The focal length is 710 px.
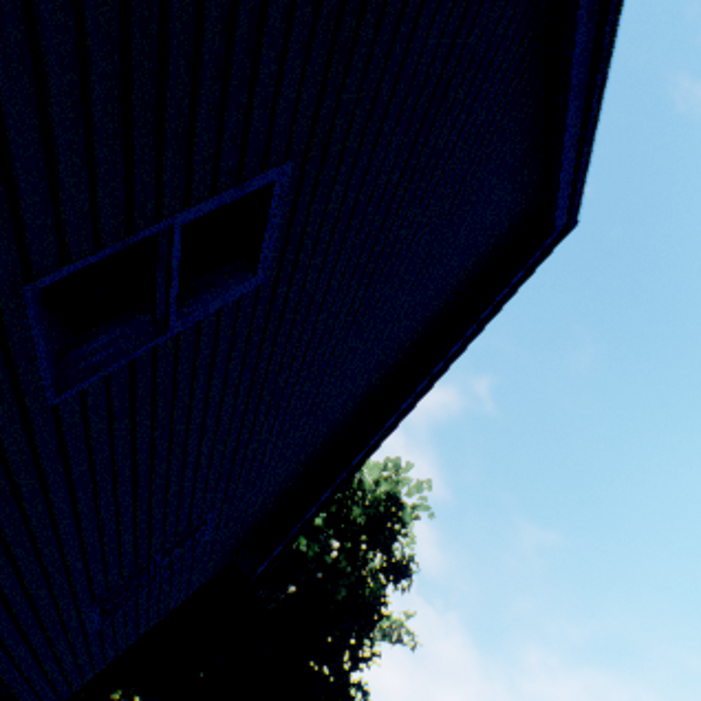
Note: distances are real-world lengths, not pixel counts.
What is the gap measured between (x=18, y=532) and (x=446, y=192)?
4.23 meters

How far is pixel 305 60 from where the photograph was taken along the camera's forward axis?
3364 millimetres

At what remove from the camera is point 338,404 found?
8.67 m

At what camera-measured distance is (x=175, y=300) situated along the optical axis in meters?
4.03

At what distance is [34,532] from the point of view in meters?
4.84

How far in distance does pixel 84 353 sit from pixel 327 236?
1824 mm

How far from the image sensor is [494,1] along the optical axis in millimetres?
4323

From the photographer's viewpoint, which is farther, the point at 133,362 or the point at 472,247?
the point at 472,247

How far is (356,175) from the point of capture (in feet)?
15.1

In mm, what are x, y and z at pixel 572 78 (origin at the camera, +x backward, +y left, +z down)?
(-5078, -1586, -1946)

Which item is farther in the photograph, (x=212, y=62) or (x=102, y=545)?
(x=102, y=545)

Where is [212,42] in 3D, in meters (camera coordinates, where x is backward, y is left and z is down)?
(-2.84, 0.55, -1.23)

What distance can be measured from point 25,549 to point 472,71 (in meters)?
4.52

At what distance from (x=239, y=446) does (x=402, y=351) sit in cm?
304

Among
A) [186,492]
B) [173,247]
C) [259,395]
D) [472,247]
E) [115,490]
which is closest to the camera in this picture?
[173,247]

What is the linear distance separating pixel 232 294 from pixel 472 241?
4095mm

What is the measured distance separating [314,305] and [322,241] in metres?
0.85

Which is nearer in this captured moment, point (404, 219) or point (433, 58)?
point (433, 58)

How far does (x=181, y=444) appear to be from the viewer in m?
5.72

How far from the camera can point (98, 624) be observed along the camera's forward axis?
7663 millimetres

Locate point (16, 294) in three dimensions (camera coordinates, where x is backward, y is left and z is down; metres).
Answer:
(-3.03, 1.43, -0.24)

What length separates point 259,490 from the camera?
28.9ft

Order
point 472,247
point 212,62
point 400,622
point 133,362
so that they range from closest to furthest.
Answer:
point 212,62, point 133,362, point 472,247, point 400,622
